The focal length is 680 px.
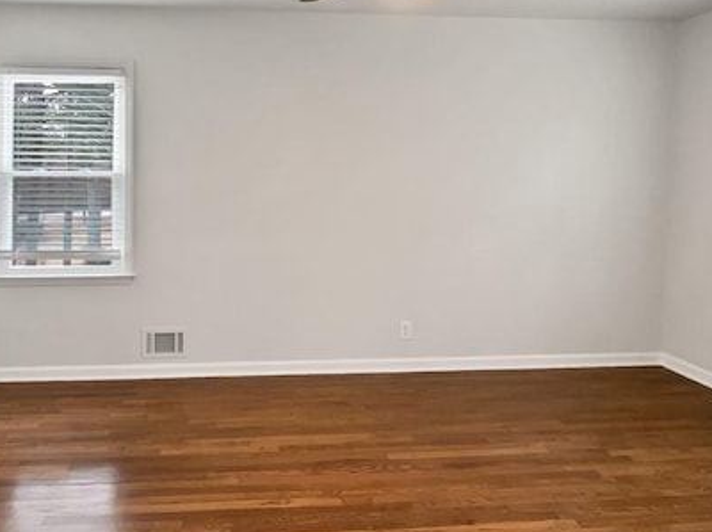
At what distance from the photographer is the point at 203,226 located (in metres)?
4.47

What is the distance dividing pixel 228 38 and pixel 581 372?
332cm

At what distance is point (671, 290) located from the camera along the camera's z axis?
16.7ft

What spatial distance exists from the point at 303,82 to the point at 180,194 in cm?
110

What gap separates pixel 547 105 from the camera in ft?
16.0

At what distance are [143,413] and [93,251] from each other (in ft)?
3.88

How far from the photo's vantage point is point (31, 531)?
2.48 meters

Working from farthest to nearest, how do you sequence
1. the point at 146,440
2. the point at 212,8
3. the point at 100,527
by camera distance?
the point at 212,8 > the point at 146,440 > the point at 100,527

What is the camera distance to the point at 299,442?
348 centimetres

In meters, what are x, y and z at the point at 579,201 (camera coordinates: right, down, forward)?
(1.56, -0.45, 4.98)

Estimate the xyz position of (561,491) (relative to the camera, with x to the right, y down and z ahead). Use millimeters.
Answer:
(877, 974, 3053)

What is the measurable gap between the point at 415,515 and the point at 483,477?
52 centimetres

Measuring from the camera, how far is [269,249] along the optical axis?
15.0 ft

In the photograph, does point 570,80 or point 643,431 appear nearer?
point 643,431

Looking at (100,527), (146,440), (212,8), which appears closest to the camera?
(100,527)

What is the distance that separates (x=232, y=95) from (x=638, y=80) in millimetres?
2834

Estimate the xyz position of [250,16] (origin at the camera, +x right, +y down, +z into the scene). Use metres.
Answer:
(-0.69, -1.62, 4.39)

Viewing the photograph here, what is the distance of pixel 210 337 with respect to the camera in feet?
14.9

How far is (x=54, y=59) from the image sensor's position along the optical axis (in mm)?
4170

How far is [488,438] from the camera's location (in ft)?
12.0

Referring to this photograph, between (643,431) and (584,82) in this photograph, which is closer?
(643,431)

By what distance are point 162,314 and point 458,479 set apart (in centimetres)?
229
